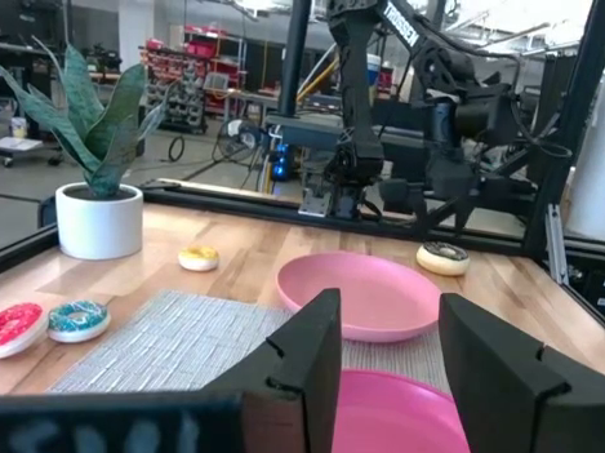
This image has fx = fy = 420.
Input: How far is the tiny cream sprinkled donut near (198, 258) from the end effector fingertips?
Options: 141.8 centimeters | 77.3 centimeters | 42.1 centimeters
Output: 42.1 centimeters
Input: from the fingertips, is the small red-and-cream donut near (14, 328) under 43 centimeters away
Options: No | Yes
Output: Yes
